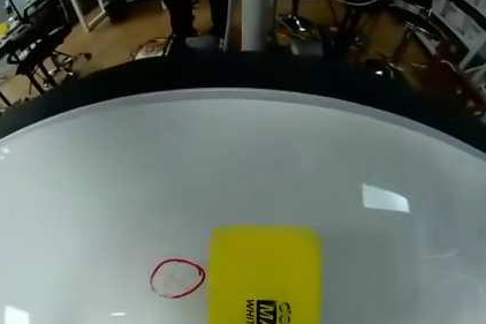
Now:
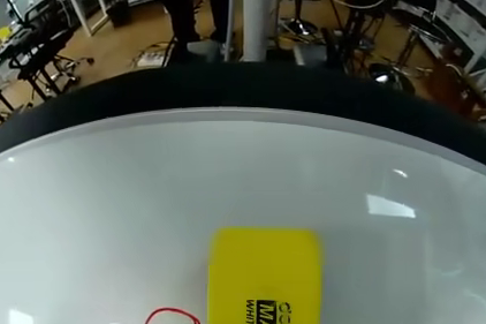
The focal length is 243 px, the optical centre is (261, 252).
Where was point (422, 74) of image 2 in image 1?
[416, 69]
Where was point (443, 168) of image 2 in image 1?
[437, 150]
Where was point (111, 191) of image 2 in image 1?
[112, 166]
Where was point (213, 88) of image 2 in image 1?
[214, 71]
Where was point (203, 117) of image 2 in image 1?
[204, 96]
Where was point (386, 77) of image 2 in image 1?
[381, 72]
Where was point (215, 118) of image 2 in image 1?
[217, 97]
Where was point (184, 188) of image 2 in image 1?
[186, 161]
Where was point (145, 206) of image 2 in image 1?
[147, 179]
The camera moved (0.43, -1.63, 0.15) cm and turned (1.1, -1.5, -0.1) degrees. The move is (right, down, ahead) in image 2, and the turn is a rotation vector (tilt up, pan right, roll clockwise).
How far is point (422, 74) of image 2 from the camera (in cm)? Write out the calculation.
Match in image 1: (416, 69)
Lens distortion: too large to triangulate
Estimated depth ≈ 114.0 cm
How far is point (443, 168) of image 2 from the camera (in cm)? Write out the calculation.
Match in image 1: (437, 150)
Lens distortion: too large to triangulate
Estimated depth ≈ 16.3 cm
